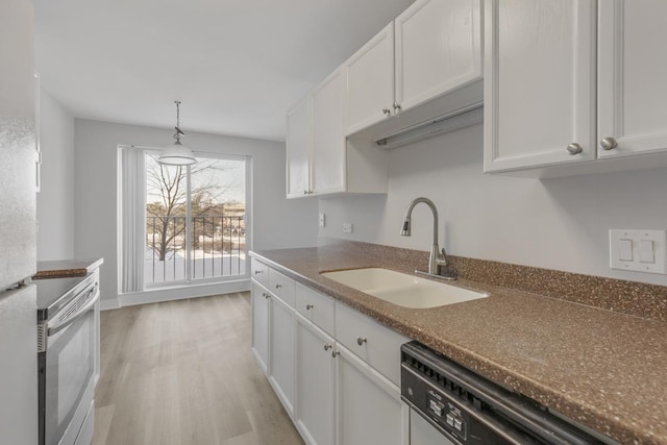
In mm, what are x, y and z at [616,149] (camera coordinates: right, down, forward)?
(667, -172, 712)

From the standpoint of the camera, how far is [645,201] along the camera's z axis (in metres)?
0.90

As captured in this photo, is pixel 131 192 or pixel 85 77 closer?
pixel 85 77

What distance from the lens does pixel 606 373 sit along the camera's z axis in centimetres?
57

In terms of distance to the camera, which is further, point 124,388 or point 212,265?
point 212,265

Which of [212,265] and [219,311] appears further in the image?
[212,265]

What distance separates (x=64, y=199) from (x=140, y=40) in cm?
238

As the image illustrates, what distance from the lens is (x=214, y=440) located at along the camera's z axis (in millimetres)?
1649

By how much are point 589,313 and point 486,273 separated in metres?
0.44

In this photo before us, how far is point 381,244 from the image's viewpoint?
208 centimetres

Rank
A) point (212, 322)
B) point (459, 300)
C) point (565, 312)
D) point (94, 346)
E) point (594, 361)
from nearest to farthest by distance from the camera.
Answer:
point (594, 361) < point (565, 312) < point (459, 300) < point (94, 346) < point (212, 322)

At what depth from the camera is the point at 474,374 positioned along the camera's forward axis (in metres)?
0.66

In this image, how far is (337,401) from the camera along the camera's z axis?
4.01 feet

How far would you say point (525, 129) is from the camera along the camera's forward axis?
0.90 meters

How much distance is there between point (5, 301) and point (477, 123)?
166 centimetres

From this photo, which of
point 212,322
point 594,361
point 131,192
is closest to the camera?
point 594,361

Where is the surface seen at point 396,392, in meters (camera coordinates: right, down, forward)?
(0.19, 0.51, 0.90)

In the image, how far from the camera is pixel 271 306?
6.49 ft

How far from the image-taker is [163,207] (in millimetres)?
4406

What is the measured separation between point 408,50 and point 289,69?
1.43m

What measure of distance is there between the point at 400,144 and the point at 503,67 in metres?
0.87

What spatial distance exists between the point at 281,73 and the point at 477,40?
191cm

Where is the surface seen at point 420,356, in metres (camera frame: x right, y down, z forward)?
(0.22, 0.34, 0.77)
